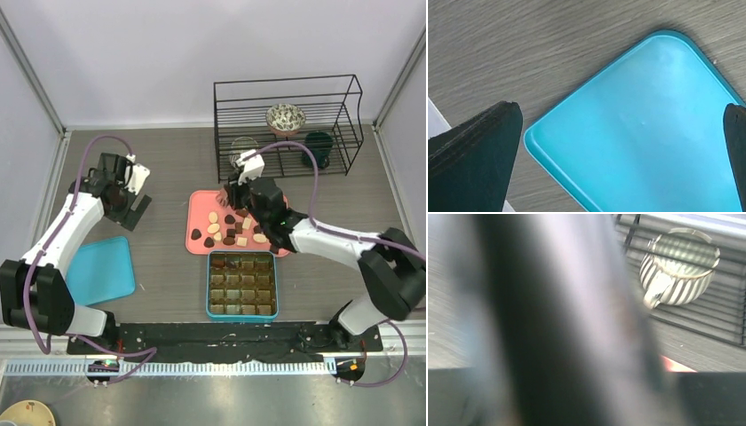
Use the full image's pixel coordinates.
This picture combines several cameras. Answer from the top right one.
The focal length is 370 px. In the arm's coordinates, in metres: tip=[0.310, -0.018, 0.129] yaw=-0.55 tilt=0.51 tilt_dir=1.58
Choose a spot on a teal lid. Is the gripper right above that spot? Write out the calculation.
Teal lid: pixel (647, 137)
Going straight down, the gripper lands at: (671, 21)
Error right in the picture ≈ -0.014 m
Error up in the picture ≈ -0.102 m
Picture right, in the arm's axes = (cos(yaw), sin(yaw)) = (cos(-0.55), sin(-0.55)) = (0.853, -0.523)
Picture up, in the arm's axes = (-sin(yaw), cos(yaw)) = (0.523, 0.853)
Move = error right × picture right + error up × picture up = -0.014 × (0.853, -0.523) + (-0.102) × (0.523, 0.853) = (-0.065, -0.080) m
Goal = tip + move = (0.310, -0.018) + (-0.065, -0.080) = (0.245, -0.098) m
Distance to move = √((-0.065)² + (-0.080)²) = 0.103 m
Lined up (within 0.02 m)? 0.103 ≥ 0.02, so no
